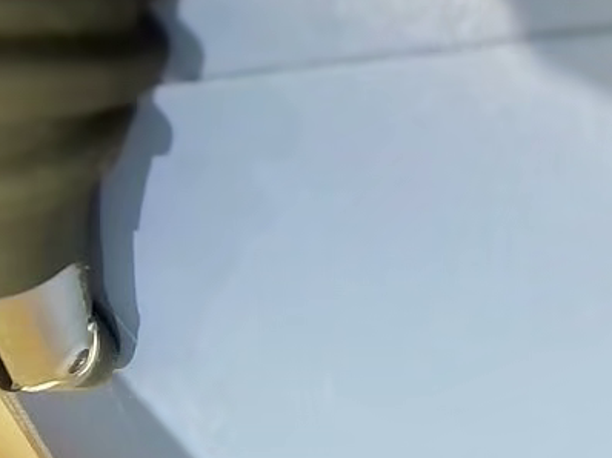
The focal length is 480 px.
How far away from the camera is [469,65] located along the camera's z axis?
0.162ft

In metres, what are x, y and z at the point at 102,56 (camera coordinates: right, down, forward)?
(-0.024, -0.021, 0.055)

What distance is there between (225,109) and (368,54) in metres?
0.019

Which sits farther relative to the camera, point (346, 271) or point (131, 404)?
point (131, 404)

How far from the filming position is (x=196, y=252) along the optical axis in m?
0.077

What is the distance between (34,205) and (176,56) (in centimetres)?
3.5

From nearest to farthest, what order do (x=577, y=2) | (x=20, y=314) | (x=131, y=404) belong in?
1. (x=577, y=2)
2. (x=20, y=314)
3. (x=131, y=404)

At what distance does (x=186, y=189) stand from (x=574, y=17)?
0.155 feet

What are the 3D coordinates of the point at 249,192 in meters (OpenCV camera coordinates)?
(-0.008, -0.005, 0.066)

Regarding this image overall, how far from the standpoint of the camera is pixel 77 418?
15.2 cm

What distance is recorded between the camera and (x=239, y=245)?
71mm

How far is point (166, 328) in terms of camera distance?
0.093 metres

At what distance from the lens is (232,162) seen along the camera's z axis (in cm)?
6.4

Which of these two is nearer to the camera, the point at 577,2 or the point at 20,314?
the point at 577,2

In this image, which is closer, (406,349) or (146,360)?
(406,349)

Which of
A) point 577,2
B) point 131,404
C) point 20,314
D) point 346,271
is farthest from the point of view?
point 131,404

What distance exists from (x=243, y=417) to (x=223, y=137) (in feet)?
0.198

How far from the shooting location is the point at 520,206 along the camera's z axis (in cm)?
5.4

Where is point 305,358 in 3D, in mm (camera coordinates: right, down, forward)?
(0, 21, 78)

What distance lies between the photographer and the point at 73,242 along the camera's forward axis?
8.4 centimetres

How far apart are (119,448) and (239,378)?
0.092m

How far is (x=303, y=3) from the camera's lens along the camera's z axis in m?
0.051
